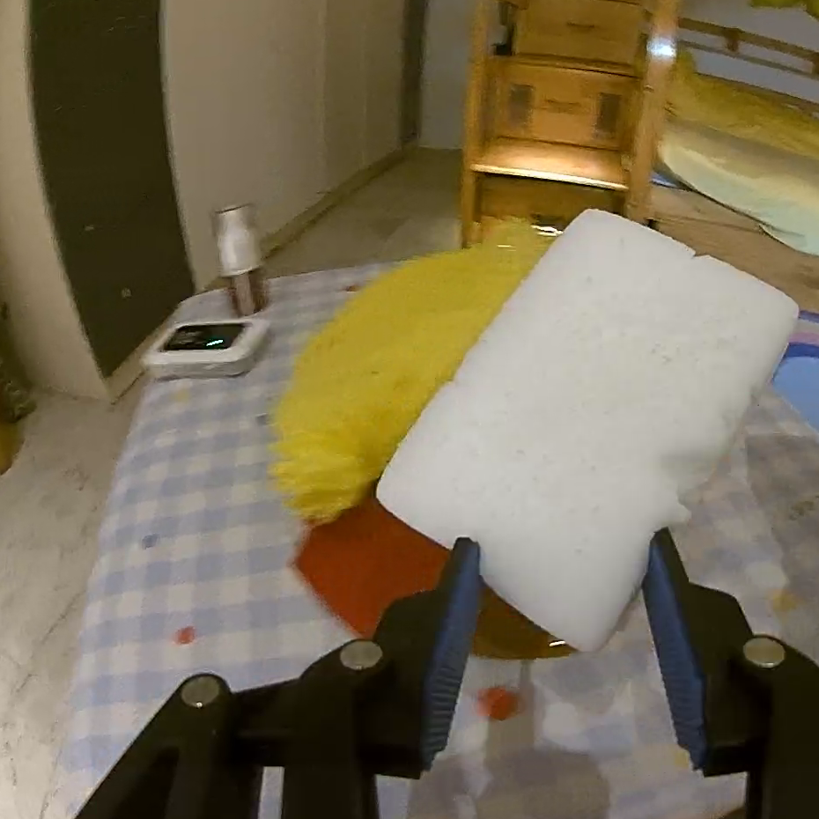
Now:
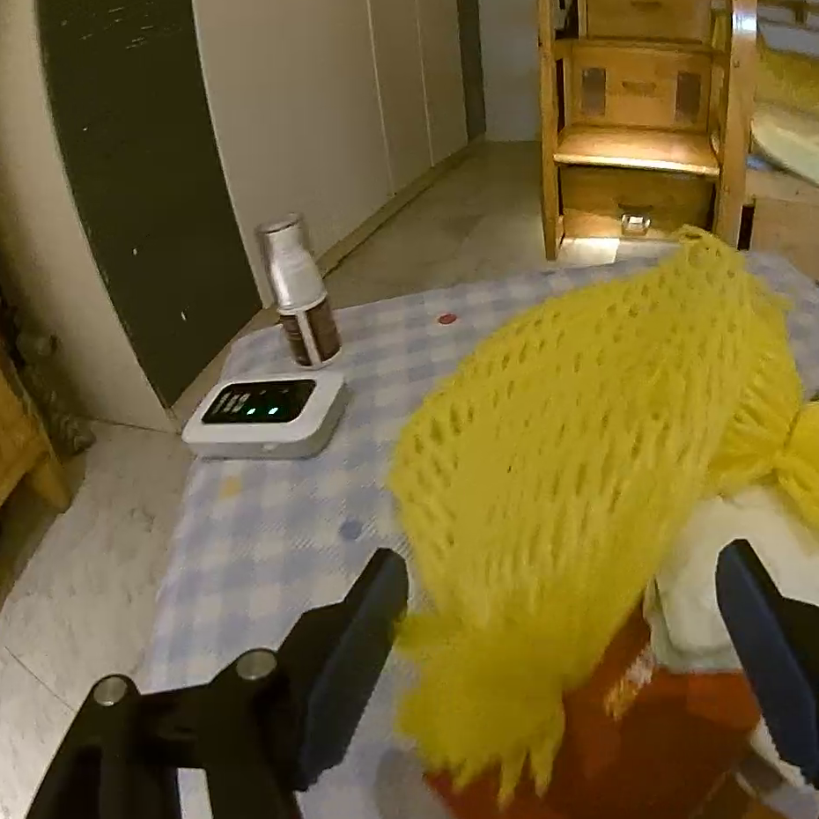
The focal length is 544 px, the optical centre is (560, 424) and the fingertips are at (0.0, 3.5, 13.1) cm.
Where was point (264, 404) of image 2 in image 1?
[208, 338]
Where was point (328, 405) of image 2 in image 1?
[256, 340]
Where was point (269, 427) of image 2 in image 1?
[210, 353]
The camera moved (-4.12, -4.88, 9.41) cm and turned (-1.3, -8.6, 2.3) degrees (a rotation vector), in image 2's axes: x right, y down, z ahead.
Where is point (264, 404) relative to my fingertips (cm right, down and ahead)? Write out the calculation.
In image 1: (208, 338)
Lens distortion: too large to triangulate
Depth by eye ≈ 26.5 cm
Right of the camera ≈ -16.1 cm
Down from the camera ≈ -1.1 cm
Offset = (right, down, depth) − fingertips = (-16.1, -1.1, 26.5) − (0.0, 3.5, 13.1) = (-16.1, -4.6, 13.4) cm
Is that point where the fingertips would close? no
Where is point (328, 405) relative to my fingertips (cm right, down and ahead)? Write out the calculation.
In image 1: (256, 340)
Lens distortion: too large to triangulate
Depth by eye ≈ 26.3 cm
Right of the camera ≈ -11.9 cm
Down from the camera ≈ -1.0 cm
Offset = (right, down, depth) − fingertips = (-11.9, -1.0, 26.3) − (0.0, 3.5, 13.1) = (-11.9, -4.5, 13.2) cm
Is that point where the fingertips would close? no
